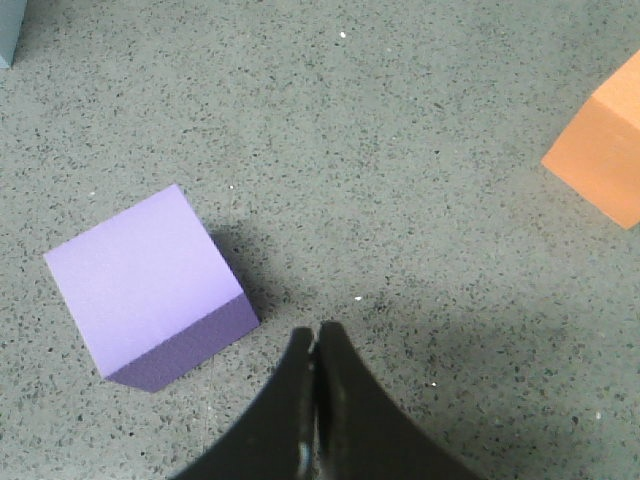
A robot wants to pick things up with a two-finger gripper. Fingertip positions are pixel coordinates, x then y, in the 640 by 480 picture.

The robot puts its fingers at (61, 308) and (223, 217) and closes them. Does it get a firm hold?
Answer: Yes

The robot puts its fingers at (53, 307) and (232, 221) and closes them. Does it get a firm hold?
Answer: Yes

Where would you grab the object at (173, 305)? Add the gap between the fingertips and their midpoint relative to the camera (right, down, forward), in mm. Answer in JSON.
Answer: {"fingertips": [[78, 345], [242, 247]], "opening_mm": 83, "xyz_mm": [-70, 30, 228]}

